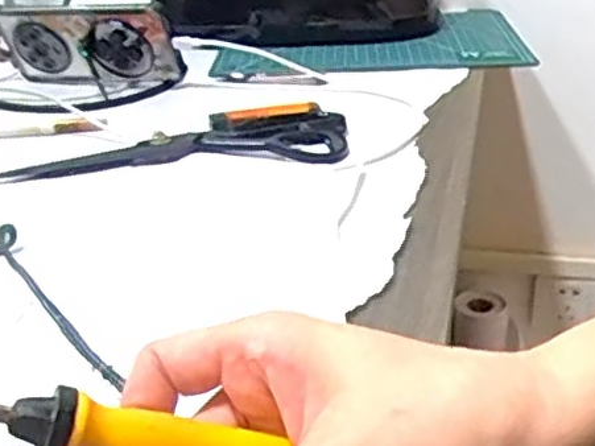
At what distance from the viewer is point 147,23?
674 millimetres

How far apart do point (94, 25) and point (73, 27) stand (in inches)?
0.72

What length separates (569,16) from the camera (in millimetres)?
968

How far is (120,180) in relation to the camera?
580 mm

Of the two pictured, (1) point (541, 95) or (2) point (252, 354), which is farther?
(1) point (541, 95)

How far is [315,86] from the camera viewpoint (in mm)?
735

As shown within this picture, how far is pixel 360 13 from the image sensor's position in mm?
839

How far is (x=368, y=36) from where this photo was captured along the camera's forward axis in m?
0.844

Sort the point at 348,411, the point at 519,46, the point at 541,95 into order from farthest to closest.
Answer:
the point at 541,95 → the point at 519,46 → the point at 348,411

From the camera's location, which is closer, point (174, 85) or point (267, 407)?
point (267, 407)

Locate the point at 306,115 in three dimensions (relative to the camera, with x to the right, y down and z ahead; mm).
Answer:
(7, -79, 619)

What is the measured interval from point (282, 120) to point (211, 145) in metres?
0.065

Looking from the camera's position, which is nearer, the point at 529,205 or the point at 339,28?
the point at 339,28

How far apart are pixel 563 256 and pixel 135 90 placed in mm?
598

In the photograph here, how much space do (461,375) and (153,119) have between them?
535 millimetres

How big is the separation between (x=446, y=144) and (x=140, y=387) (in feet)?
1.220

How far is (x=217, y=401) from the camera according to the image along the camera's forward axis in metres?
0.266

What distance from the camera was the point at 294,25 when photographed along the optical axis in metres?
0.827

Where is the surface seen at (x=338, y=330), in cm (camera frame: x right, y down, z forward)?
(1.2, 3.2, 24.9)

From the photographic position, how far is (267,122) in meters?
0.612

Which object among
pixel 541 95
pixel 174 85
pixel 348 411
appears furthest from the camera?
pixel 541 95

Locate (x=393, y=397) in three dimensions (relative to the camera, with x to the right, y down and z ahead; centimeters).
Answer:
(2.6, 4.7, 22.7)

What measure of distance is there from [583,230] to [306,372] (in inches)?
34.91
